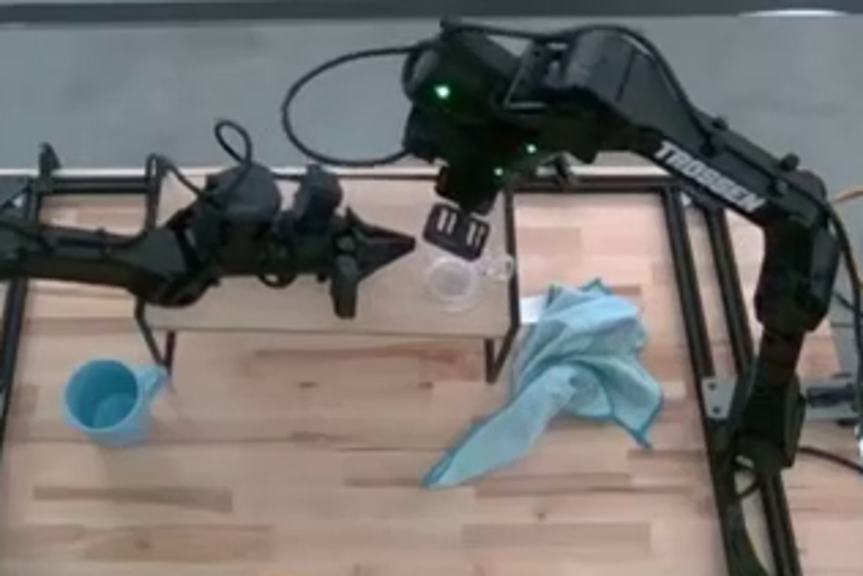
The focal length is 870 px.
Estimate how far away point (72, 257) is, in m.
0.758
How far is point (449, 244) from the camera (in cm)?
76.1
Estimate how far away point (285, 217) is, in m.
0.890
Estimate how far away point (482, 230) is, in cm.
76.5
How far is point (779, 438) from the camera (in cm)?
90.2
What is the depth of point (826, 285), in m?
0.691
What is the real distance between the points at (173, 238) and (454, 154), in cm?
28.9
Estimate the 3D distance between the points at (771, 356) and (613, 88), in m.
0.354
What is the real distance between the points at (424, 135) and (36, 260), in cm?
34.4
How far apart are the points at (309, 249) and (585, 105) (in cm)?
34.4
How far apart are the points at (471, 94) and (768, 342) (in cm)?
37.3
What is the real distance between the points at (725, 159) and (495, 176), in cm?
18.8
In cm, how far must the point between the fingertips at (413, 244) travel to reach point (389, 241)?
3.3
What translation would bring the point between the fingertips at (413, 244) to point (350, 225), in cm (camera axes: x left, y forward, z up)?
6.7, -1.5, 1.9
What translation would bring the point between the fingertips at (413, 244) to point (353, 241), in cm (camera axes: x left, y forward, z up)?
6.5, -4.2, 0.0
